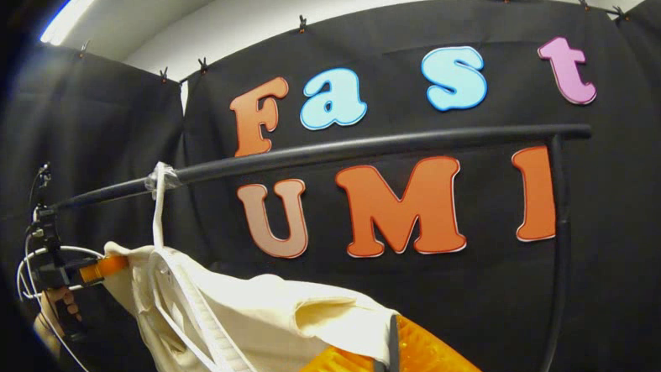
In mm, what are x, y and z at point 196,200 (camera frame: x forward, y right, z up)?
(1195, -659, -71)

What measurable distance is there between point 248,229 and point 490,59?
1140mm

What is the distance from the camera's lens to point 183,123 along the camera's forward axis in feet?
3.998

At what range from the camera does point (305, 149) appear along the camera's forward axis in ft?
0.786

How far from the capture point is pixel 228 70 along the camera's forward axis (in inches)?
44.31

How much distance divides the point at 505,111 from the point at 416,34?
0.439m

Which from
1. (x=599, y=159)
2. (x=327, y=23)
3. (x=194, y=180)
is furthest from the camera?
(x=327, y=23)

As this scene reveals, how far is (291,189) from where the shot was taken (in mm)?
919

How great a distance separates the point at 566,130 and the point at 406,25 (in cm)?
83.6

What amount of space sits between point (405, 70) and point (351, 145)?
0.710 m

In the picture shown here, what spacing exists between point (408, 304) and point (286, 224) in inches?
20.59

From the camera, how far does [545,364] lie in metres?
0.189

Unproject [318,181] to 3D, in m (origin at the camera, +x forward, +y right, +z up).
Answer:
(0.873, -0.039, 0.015)

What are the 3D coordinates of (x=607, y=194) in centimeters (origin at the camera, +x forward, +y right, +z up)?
(49.6, 84.9, -2.0)

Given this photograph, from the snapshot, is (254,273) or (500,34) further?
(254,273)

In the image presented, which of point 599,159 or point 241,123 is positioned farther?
point 241,123

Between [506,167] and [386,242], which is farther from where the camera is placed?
[386,242]

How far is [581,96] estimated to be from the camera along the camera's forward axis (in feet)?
1.768

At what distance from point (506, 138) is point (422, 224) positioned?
1.812 ft

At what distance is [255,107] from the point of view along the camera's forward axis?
1.020 m

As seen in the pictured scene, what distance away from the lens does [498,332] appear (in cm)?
63.0

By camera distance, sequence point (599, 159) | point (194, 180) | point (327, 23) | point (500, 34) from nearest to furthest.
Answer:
point (194, 180) < point (599, 159) < point (500, 34) < point (327, 23)

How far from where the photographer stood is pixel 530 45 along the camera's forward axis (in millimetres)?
607
